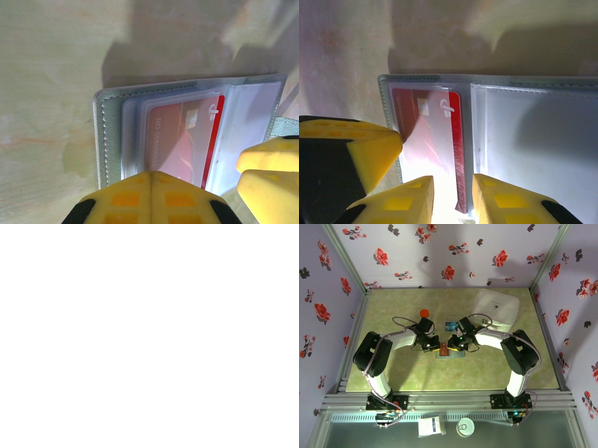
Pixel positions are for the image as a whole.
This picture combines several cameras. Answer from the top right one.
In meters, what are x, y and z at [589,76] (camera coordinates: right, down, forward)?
(0.053, -0.013, 0.068)

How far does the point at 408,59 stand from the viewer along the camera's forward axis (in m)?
0.12

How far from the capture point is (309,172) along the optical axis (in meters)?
0.09

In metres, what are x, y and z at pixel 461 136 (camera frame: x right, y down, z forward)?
(0.007, 0.014, 0.103)

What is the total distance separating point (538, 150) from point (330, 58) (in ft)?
0.71

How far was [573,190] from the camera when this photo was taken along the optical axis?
77 mm

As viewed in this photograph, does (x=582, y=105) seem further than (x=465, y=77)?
No

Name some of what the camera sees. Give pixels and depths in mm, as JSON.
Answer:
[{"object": "red card", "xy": [425, 126], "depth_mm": 118}]

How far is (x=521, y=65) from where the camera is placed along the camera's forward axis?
82 millimetres

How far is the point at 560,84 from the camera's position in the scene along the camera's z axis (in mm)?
73

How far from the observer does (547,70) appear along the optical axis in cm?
7.6

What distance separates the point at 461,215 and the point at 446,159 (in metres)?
0.05

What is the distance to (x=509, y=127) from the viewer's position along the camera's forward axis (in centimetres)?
8.6

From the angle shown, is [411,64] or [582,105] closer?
[582,105]

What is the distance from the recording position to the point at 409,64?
12.4 centimetres

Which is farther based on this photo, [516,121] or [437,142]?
[437,142]

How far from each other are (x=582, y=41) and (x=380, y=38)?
124mm

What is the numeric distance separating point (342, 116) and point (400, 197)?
0.19m
